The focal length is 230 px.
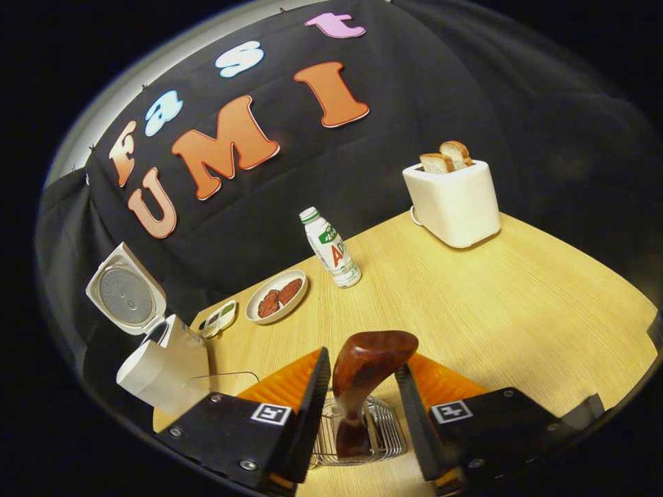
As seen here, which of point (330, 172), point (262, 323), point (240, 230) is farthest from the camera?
point (240, 230)

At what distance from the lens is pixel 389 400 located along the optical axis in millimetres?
193

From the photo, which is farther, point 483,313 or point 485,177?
point 485,177

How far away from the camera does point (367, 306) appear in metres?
0.377

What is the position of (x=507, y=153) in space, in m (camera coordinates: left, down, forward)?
(-0.661, -0.428, 0.574)

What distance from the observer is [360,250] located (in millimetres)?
591

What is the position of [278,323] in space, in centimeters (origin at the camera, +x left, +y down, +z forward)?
(12.5, 19.3, 47.6)

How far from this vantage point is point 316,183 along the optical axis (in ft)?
2.326

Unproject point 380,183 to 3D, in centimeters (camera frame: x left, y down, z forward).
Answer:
(-15.8, -24.6, 70.0)

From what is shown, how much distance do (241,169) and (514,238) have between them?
804 mm

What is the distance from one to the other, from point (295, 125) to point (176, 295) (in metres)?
1.065

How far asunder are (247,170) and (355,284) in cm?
56.8

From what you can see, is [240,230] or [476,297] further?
[240,230]

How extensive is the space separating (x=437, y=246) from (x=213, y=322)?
74.4cm

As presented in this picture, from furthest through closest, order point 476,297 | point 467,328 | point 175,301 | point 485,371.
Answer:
point 175,301 → point 476,297 → point 467,328 → point 485,371

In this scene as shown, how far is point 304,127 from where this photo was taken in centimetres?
61.7

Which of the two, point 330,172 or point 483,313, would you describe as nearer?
point 483,313

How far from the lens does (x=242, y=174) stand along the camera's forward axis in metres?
0.690

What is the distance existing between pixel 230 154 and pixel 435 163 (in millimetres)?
659

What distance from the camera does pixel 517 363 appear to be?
0.140 metres

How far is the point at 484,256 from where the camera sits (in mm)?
317

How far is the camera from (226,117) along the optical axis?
58.6 centimetres

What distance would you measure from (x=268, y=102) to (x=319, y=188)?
406 mm
